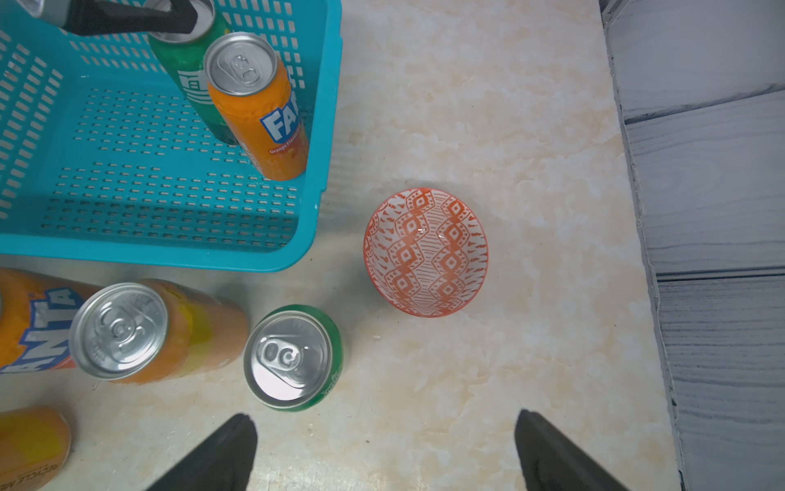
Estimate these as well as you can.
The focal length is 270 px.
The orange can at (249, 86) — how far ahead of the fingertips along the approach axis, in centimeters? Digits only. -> 17.3
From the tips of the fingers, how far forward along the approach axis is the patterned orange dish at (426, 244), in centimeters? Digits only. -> 21.0
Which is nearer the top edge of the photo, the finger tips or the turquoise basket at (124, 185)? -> The turquoise basket at (124, 185)
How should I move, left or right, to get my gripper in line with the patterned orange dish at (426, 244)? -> right
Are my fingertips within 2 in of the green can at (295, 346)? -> No
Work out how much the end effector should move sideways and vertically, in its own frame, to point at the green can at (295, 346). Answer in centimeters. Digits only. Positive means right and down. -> (-5.8, 3.4)
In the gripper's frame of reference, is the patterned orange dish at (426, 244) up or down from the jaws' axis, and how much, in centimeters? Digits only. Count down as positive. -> 3.0
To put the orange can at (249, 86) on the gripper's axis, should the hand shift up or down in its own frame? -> up
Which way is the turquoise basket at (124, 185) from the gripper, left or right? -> left
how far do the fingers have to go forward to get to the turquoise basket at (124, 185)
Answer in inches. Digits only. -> 9.3
